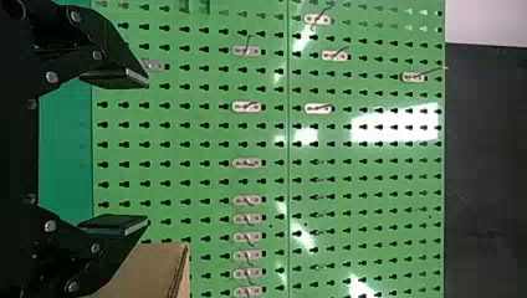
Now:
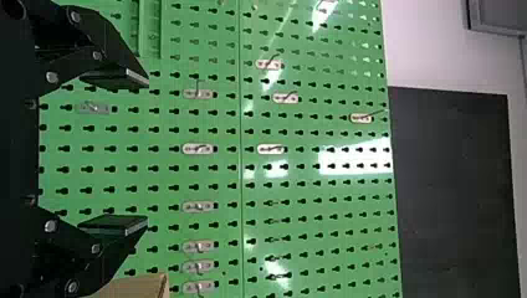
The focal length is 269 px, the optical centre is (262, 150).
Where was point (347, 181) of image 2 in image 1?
[394, 143]
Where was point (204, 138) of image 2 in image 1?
[252, 96]
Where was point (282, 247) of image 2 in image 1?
[326, 205]
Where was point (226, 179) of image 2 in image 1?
[274, 137]
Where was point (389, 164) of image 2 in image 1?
[440, 127]
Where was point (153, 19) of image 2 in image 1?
out of view
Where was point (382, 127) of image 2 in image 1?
[435, 87]
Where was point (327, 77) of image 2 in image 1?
[379, 32]
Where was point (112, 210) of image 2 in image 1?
[168, 164]
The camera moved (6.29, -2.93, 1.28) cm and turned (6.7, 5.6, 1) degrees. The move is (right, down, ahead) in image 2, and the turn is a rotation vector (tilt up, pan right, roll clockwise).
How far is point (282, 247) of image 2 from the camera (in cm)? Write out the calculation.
Match in image 1: (326, 205)
Lens distortion: small
Corrected for the turn = (326, 205) rotated by (-6.7, -5.6, -1) degrees = (302, 236)
Parallax in x = 302 - 282 = 20 px
Pixels from centre = 302 - 262 = 40 px
Depth = (focal length * move right - pixels from centre * move ahead) / parallax = (269 * 6.29 - 40 * 1.28) / 20 = (1692.01 - 51.2) / 20 = 1640.81 / 20 = 82.0 cm
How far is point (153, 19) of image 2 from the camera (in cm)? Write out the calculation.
Match in image 1: out of view, so can't triangulate
Depth by eye ≈ 79.9 cm
